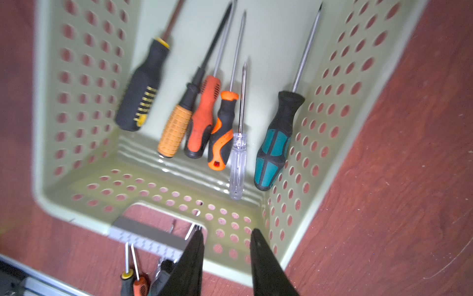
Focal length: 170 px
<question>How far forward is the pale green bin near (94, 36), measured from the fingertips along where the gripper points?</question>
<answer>10.0 centimeters.</answer>
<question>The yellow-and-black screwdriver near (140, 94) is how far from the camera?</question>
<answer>16.8 centimeters.</answer>
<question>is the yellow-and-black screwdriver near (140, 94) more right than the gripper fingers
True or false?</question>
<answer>False.</answer>
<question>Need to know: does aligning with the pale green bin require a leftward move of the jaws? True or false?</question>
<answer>True.</answer>
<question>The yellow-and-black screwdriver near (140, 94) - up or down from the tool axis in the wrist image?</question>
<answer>Up.</answer>
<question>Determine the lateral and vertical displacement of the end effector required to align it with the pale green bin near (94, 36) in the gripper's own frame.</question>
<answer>10.8 centimeters left, 10.0 centimeters up.</answer>
